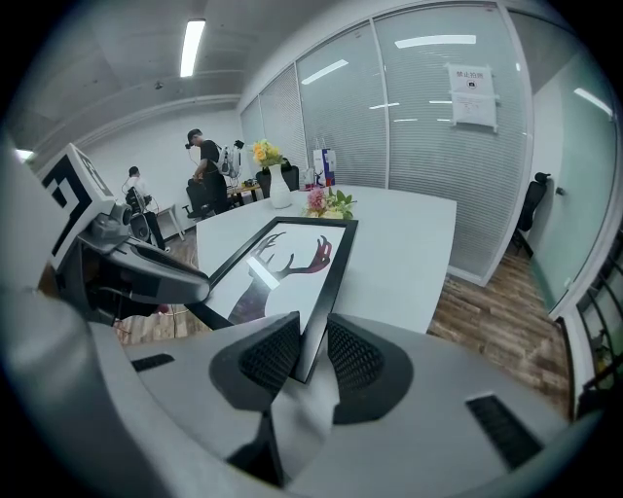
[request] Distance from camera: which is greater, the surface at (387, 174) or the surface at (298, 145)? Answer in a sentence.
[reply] Ranking the surface at (387, 174) and the surface at (298, 145) by depth, the farther comes out as the surface at (298, 145).
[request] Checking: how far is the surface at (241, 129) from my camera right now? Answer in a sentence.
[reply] The surface at (241, 129) appears at a camera distance of 287.7 centimeters.
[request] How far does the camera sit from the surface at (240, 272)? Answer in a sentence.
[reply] From the viewpoint of this photo, the surface at (240, 272) is 16.7 centimeters away.
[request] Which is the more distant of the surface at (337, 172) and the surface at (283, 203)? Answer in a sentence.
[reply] Of the surface at (337, 172) and the surface at (283, 203), the more remote from the camera is the surface at (337, 172).
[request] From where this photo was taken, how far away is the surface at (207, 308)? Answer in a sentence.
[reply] The surface at (207, 308) lies at roughly 12.2 centimeters from the camera.
